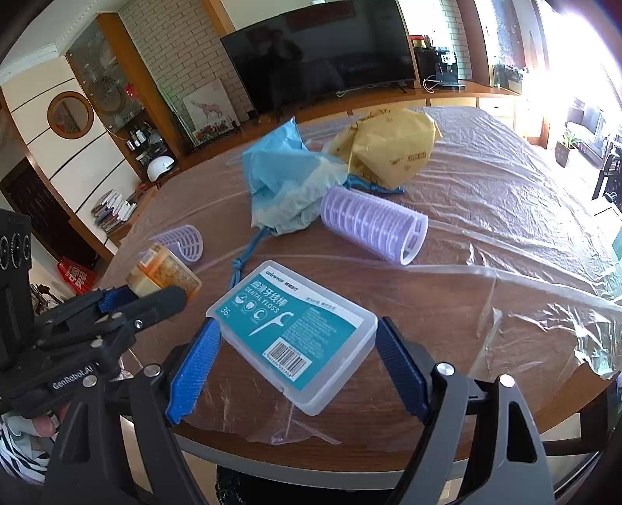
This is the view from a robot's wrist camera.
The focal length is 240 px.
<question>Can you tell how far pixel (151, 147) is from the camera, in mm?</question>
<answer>1703 mm.</answer>
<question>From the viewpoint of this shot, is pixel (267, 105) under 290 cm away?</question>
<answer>Yes.</answer>
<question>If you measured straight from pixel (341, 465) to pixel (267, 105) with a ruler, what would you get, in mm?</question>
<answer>1888 mm.</answer>
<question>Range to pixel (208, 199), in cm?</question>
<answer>32.2 cm.</answer>
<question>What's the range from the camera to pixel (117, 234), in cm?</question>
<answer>147.1 cm.</answer>
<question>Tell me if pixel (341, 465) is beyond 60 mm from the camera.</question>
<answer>Yes.</answer>
